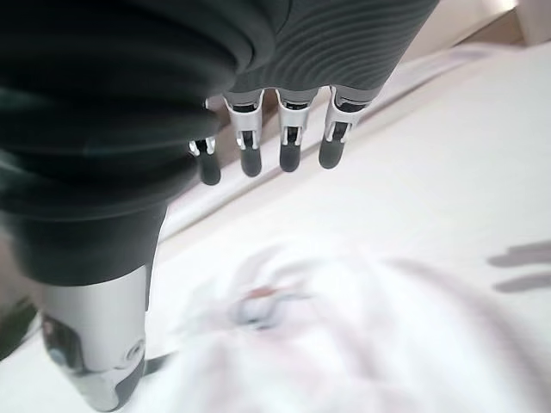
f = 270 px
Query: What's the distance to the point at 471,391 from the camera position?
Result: 13.1 cm.
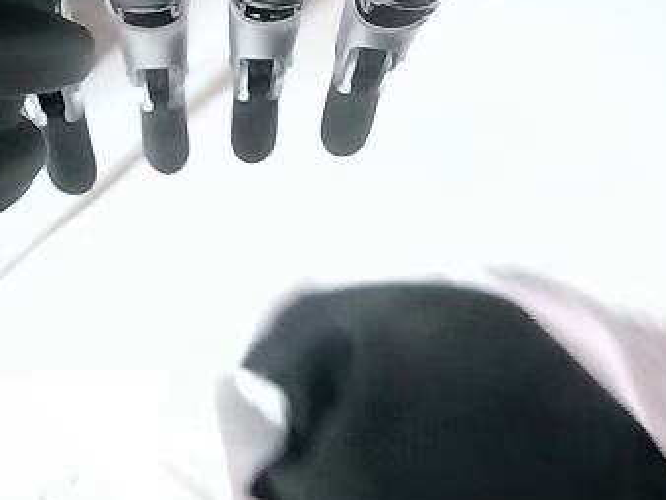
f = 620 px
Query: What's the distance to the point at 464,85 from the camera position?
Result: 46.7 cm.
